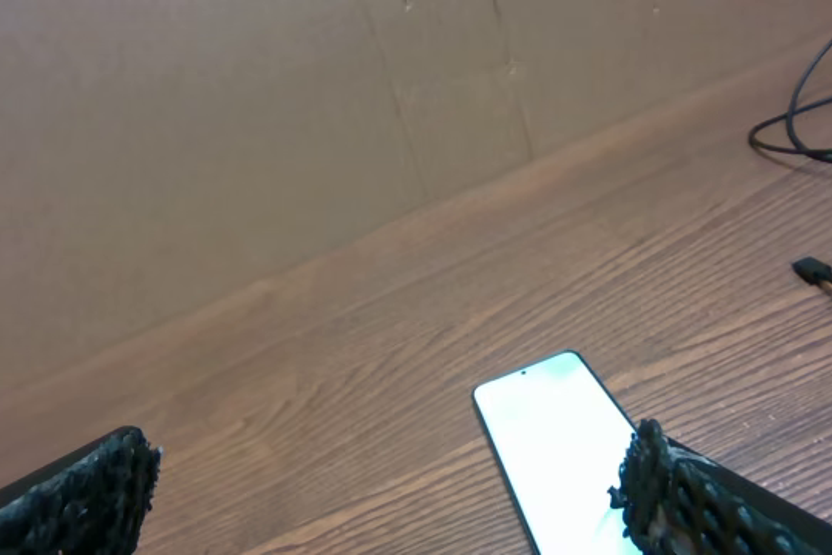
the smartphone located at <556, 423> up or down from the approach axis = down
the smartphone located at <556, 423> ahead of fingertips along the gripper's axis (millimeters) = 156
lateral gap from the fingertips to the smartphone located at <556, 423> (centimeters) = 9.6 right
